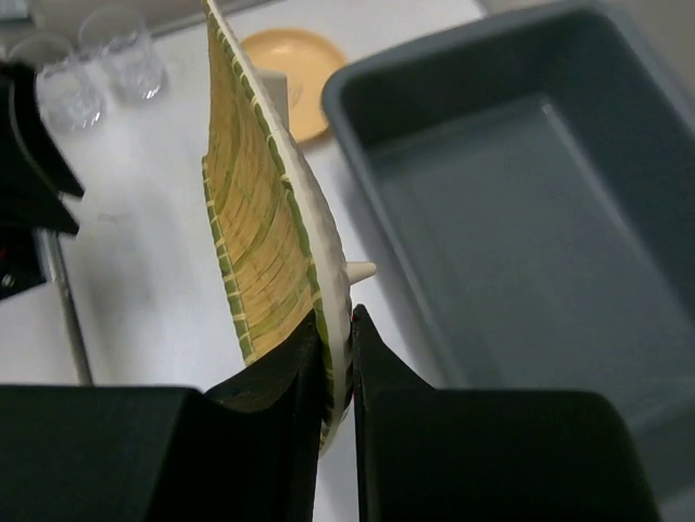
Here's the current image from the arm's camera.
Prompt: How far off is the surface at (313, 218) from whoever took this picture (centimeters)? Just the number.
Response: 12.8

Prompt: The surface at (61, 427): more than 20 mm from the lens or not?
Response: yes

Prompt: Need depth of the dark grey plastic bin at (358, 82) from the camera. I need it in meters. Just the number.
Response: 0.472

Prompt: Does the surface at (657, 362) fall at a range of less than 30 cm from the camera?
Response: no

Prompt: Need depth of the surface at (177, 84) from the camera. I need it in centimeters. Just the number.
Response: 62.6

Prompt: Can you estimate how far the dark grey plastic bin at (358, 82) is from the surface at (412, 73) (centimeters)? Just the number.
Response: 6.9

